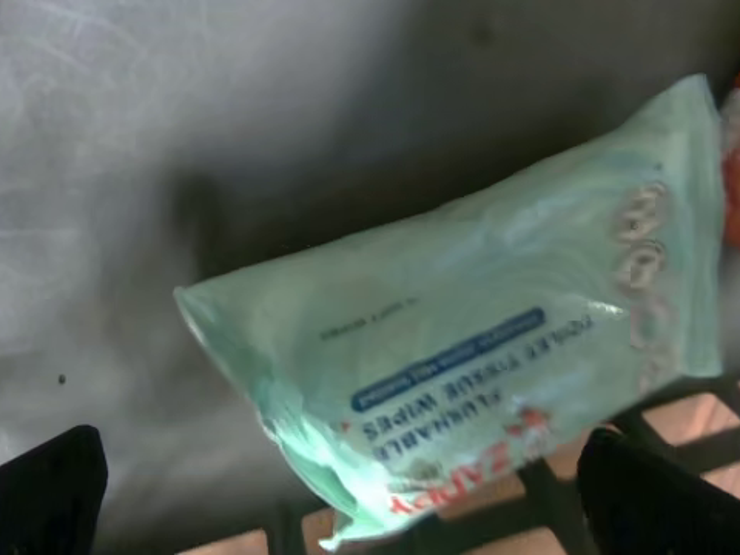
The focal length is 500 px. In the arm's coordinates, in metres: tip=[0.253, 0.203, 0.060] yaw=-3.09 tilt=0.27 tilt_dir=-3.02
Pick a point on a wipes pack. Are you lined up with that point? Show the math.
Wipes pack: pixel (458, 326)
Spot straight below the gripper: (320, 419)
Offset right in the picture ≈ 0.031 m
Offset up in the picture ≈ 0.016 m
Picture right, in the arm's axes = (cos(yaw), sin(yaw)) = (cos(-3.09), sin(-3.09)) = (-0.999, -0.052)
Picture up, in the arm's axes = (-sin(yaw), cos(yaw)) = (0.052, -0.999)
Move = offset right × picture right + offset up × picture up = 0.031 × (-0.999, -0.052) + 0.016 × (0.052, -0.999) = (-0.030, -0.018) m
New position = tip + move = (0.253, 0.203) + (-0.030, -0.018) = (0.223, 0.185) m
Distance to move = √((-0.030)² + (-0.018)²) = 0.035 m
Lined up (within 0.02 m)? 0.035 ≥ 0.02, so no
